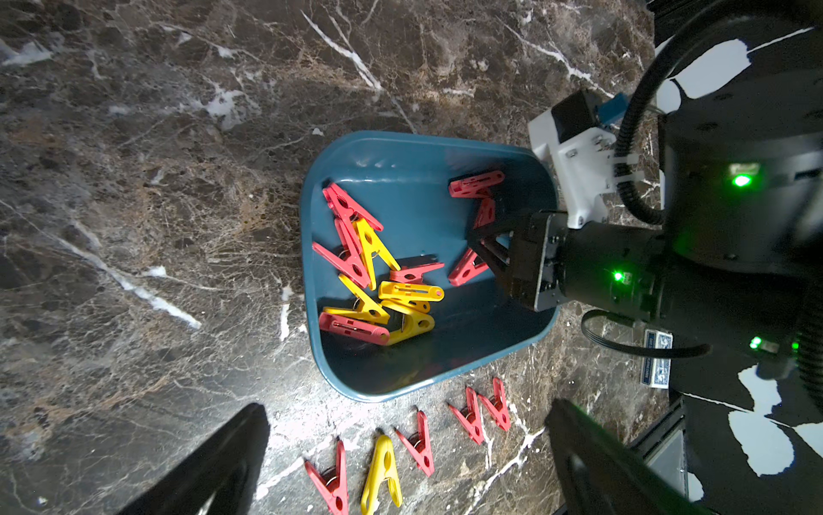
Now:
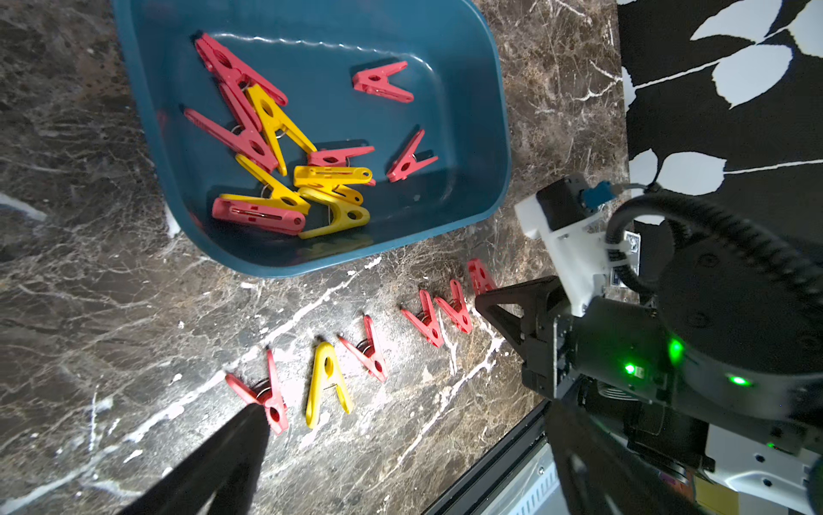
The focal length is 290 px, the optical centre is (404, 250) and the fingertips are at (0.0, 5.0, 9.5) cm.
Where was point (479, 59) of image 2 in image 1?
[535, 178]
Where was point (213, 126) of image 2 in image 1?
[327, 254]
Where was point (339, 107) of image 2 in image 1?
[419, 228]
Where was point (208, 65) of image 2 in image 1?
[331, 205]
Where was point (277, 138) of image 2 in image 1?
[372, 260]
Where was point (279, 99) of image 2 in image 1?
[377, 227]
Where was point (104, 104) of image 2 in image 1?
[253, 235]
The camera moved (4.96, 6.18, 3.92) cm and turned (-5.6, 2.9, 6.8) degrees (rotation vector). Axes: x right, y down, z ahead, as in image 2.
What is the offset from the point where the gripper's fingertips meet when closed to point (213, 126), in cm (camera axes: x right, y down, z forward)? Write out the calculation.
In image 1: (327, 254)
Lens distortion: small, but non-square pixels can throw off triangulation
Depth by eye ≈ 18.1 cm
Right of the camera ≈ -12.0 cm
Down from the camera ≈ -7.2 cm
Offset = (right, down, depth) - fingertips = (-12.0, -7.2, 18.1) - (0.0, 5.0, 9.5) = (-12.0, -12.2, 8.6) cm
Is that point where the fingertips would close? no
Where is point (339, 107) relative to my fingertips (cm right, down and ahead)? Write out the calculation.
In image 1: (419, 228)
Lens distortion: small, but non-square pixels can throw off triangulation
Depth by eye ≈ 23.6 cm
Right of the camera ≈ -5.3 cm
Down from the camera ≈ -10.9 cm
Offset = (right, down, depth) - fingertips = (-5.3, -10.9, 23.6) - (0.0, 5.0, 9.5) = (-5.3, -15.9, 14.1) cm
Is that point where the fingertips would close? no
